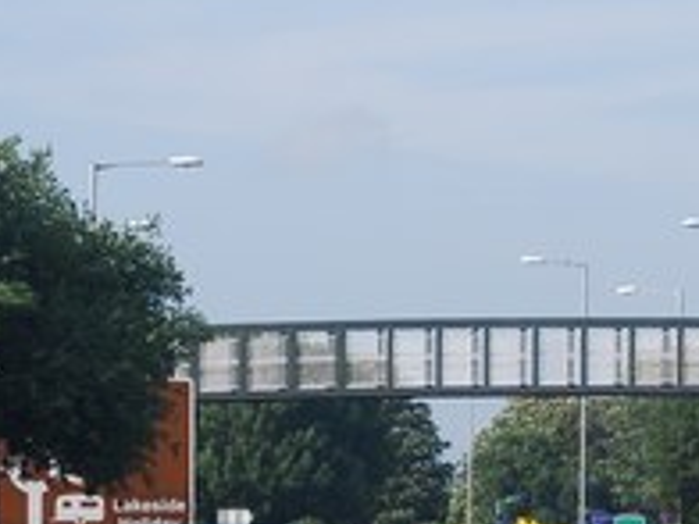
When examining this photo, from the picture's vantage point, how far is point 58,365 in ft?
143

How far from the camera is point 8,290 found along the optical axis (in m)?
42.1

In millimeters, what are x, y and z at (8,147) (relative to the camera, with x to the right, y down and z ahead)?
(-4399, -1472, 46326)

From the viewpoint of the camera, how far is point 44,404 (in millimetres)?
43553

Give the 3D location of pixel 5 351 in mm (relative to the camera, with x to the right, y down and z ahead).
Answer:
(-4172, 1084, 43401)

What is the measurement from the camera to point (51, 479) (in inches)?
1927

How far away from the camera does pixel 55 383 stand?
4368 centimetres

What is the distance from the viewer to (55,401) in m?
43.6

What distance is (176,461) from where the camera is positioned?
54019mm

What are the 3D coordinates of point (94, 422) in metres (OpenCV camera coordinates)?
(-3.20, 2.01, 44.81)

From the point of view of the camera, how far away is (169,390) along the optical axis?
2018 inches

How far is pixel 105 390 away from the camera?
44814 millimetres
